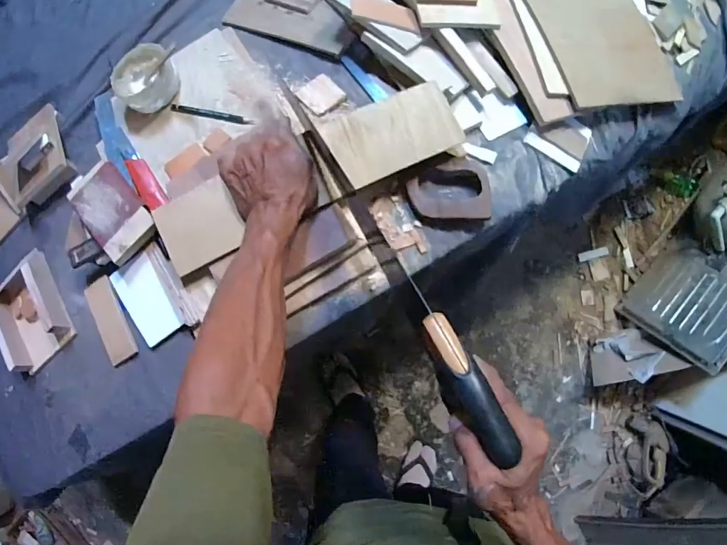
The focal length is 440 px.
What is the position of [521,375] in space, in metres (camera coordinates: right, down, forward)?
(0.486, 0.309, 1.254)

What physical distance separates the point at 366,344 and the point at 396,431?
0.280m

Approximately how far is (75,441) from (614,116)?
36.02 inches

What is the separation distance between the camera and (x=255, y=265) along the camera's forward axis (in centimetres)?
36.9

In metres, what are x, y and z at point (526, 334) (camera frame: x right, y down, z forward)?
(0.507, 0.188, 1.286)

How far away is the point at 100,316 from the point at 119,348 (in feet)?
0.167

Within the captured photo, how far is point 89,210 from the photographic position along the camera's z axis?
1.540 ft

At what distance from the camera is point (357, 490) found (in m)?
1.167

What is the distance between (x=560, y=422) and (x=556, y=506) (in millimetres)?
319

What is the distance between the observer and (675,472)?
108.6 centimetres

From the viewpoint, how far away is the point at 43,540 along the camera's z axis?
3.572 feet

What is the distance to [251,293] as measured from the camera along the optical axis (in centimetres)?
34.6

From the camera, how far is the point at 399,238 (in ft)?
1.709

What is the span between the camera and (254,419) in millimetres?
282

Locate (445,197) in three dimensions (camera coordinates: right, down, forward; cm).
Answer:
(10.3, -9.4, 53.4)

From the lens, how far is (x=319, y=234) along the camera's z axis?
0.482 meters
